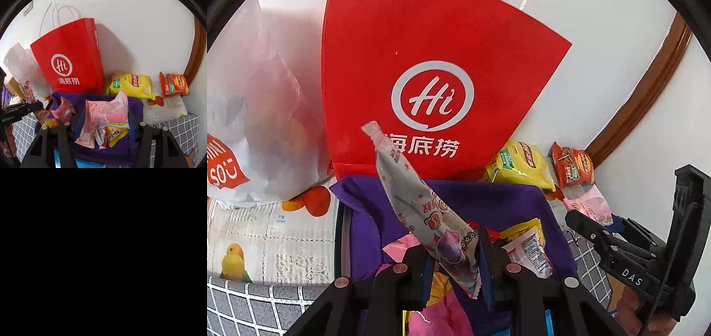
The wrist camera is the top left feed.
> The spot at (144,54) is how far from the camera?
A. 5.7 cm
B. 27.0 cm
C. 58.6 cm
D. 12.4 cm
B. 27.0 cm
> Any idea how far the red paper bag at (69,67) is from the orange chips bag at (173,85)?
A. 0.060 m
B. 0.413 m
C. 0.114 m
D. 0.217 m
B. 0.413 m
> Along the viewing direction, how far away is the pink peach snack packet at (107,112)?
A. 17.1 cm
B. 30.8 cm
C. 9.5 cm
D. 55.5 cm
C. 9.5 cm
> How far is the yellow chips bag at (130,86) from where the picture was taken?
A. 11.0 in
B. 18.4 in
A. 11.0 in
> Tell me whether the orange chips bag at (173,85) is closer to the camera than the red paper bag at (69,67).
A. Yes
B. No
B. No
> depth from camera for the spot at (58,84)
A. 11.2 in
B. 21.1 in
A. 11.2 in
